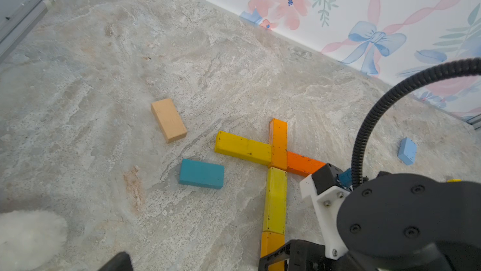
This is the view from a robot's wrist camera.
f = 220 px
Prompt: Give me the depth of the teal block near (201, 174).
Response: approx. 29.2 cm

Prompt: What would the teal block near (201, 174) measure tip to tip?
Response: approx. 5.8 cm

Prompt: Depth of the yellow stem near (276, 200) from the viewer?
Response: approx. 31.6 cm

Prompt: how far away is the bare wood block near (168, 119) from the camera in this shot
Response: approx. 31.0 cm

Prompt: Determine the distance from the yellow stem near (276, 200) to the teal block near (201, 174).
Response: approx. 11.5 cm

